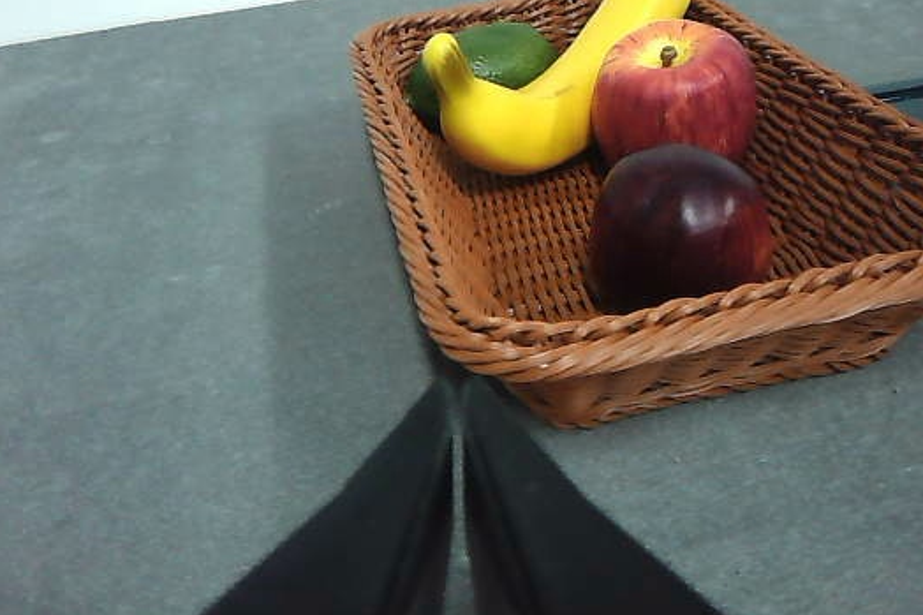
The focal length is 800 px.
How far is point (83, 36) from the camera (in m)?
0.68
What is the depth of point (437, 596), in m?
0.10
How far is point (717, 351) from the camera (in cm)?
24.2
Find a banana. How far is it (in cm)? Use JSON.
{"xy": [529, 129], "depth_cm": 35.5}
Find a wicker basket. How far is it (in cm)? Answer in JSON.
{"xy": [890, 217], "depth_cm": 29.1}
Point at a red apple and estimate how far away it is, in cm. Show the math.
Position in the image: (679, 76)
Endpoints: (595, 93), (755, 89)
Size in pixels = sqrt((755 - 595)^2 + (93 - 89)^2) = 160 px
Actual size: about 6.6 cm
Depth = focal length * actual size / size in pixels = 800 * 6.6 / 160 = 33.0 cm
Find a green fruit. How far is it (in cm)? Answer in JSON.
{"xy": [509, 55], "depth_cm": 40.8}
